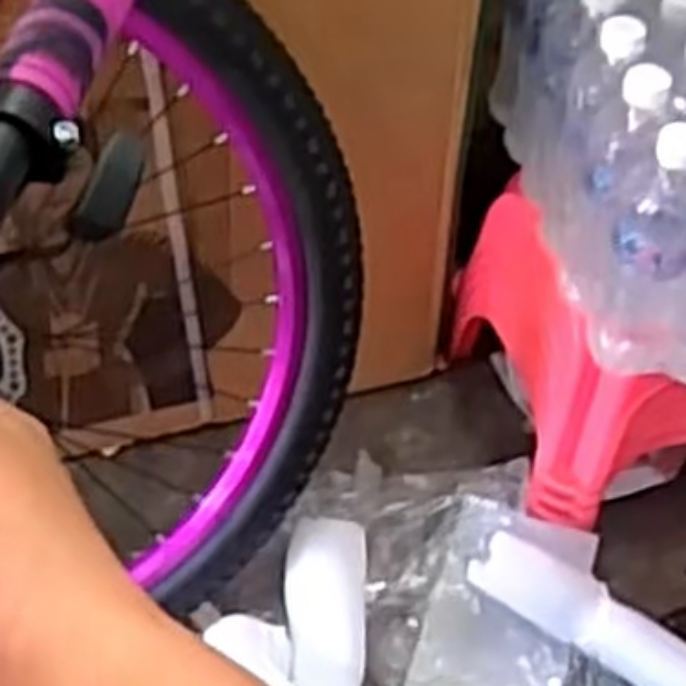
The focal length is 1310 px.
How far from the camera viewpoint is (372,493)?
48.49 inches

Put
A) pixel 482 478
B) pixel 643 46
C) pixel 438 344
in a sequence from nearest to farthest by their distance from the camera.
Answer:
pixel 643 46 < pixel 482 478 < pixel 438 344

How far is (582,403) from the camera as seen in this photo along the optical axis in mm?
1096

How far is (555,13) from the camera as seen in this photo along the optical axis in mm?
1047

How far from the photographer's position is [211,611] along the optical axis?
112.3 centimetres

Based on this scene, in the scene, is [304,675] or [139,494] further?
[139,494]

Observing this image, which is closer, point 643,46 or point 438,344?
point 643,46

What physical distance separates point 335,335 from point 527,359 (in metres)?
0.240

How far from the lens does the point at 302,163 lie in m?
0.923

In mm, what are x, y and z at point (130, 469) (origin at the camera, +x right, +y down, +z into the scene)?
(-191, 113, 1201)

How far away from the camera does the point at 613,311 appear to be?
989 millimetres

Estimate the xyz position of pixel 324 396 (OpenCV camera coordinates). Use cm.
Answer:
(-1.4, 4.1, 102.0)

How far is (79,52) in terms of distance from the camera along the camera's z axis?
45.4 cm

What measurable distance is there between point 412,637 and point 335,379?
9.76 inches

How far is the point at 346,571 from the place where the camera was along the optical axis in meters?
1.097

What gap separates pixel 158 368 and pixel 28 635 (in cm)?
87.9

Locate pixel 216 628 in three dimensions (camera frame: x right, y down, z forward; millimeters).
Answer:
(-103, 233, 1093)

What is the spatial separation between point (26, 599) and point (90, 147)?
0.689m

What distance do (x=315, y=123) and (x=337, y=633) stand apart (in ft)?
1.348

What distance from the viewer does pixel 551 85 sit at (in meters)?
1.038

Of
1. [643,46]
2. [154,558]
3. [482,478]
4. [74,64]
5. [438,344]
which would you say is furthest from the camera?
[438,344]

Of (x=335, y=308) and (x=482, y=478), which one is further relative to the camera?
(x=482, y=478)

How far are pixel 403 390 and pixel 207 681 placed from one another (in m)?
1.009
